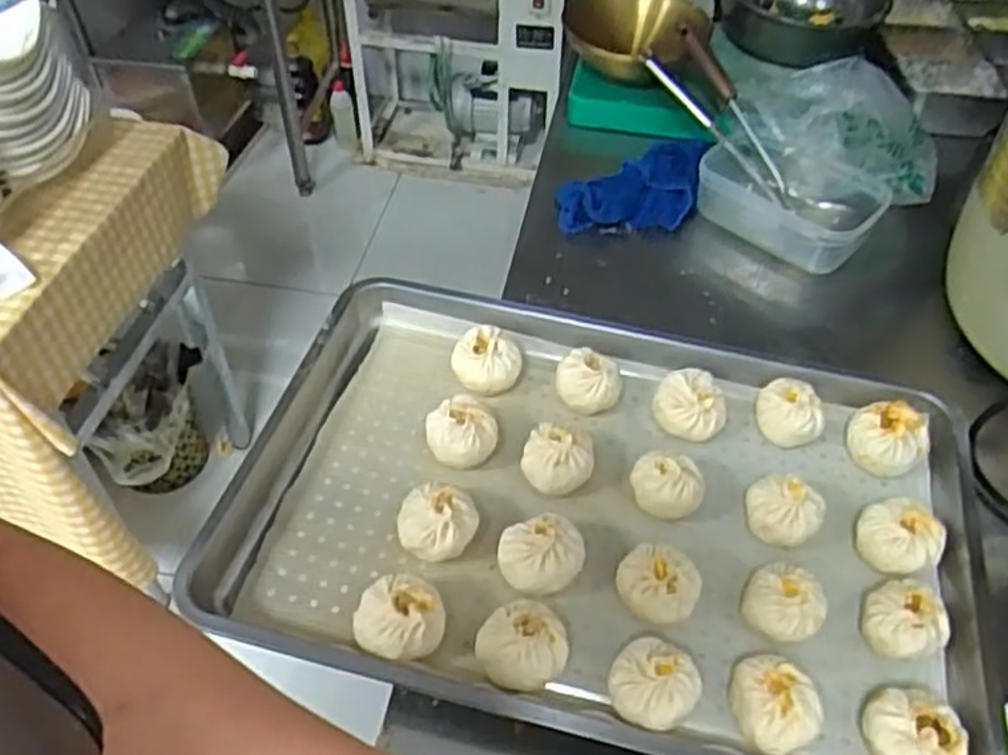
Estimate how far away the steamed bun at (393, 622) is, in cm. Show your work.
Edges: (352, 617), (446, 617)
Physical span ≈ 6.9 cm
Apparent span = 446 - 352 = 94 px
Focal length ≈ 830 px
Distance = focal length * physical span / apparent span = 830 * 6.9 / 94 = 60.9 cm
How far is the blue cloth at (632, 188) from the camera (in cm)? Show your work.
Edges: (556, 191), (697, 187)
Physical span ≈ 16.7 cm
Apparent span = sqrt((697 - 556)^2 + (191 - 187)^2) = 141 px
Distance = focal length * physical span / apparent span = 830 * 16.7 / 141 = 98.3 cm
